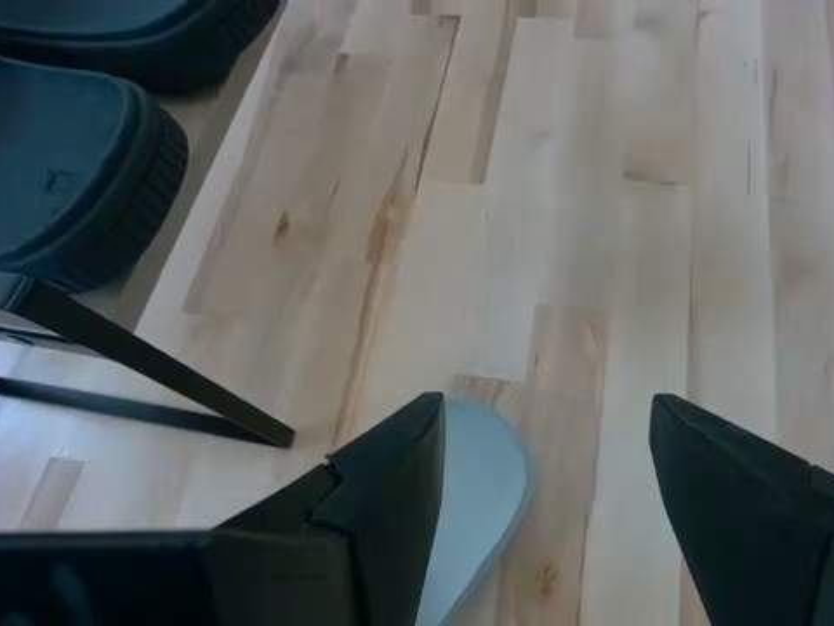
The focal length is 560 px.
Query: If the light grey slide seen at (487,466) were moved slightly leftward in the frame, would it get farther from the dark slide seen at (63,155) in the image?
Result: No.
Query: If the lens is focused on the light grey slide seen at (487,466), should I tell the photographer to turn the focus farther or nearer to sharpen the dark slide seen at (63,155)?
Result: Nearer.
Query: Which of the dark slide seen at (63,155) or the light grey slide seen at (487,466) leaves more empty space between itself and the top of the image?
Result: The light grey slide.
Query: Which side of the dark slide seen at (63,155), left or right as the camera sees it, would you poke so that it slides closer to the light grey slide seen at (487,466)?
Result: Left.
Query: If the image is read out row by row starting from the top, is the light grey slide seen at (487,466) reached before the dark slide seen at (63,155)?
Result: No.
